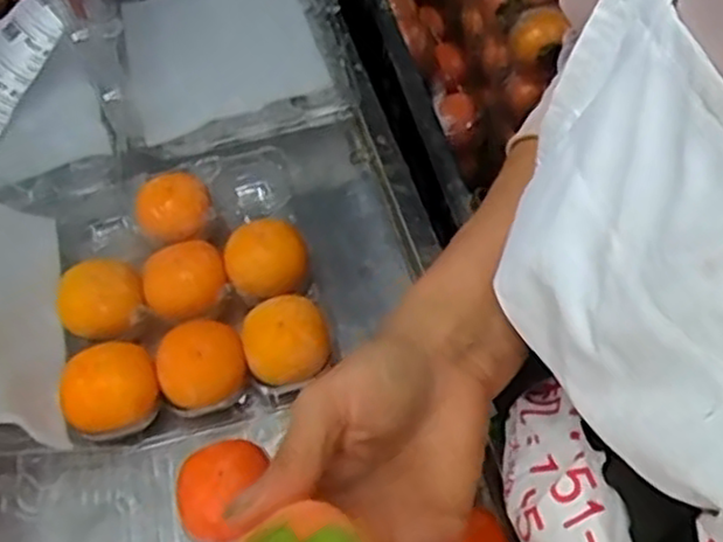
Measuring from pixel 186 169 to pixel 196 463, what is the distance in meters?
0.243

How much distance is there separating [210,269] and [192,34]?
9.85 inches

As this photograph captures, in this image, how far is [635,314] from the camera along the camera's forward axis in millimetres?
222

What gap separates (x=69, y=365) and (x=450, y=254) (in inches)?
9.68

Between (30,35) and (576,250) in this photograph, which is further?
(30,35)

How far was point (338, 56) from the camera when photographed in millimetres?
622

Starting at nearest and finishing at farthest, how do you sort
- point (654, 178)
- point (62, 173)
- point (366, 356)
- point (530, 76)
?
point (654, 178) < point (366, 356) < point (62, 173) < point (530, 76)

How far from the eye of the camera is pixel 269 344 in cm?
45.2

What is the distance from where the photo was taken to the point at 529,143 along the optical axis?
0.365 metres

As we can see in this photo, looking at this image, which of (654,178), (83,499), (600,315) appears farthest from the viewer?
(83,499)

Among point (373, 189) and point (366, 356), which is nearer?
point (366, 356)

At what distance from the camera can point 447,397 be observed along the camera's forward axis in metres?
0.310

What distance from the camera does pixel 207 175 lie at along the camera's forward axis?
56.9 cm

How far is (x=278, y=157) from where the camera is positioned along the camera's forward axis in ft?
1.917

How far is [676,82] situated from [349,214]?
0.359m

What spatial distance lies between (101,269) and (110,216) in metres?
0.093

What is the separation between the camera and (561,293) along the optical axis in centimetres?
25.2

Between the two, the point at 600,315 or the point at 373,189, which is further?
the point at 373,189

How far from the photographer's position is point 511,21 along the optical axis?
63.8 centimetres

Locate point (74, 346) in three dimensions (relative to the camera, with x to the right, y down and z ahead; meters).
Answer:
(-0.182, 0.048, 0.478)

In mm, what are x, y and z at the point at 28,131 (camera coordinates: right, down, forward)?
(-252, -106, 571)

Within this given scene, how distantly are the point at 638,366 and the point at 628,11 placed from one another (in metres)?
0.112

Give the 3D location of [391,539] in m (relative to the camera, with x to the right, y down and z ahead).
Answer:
(0.012, 0.105, 0.297)
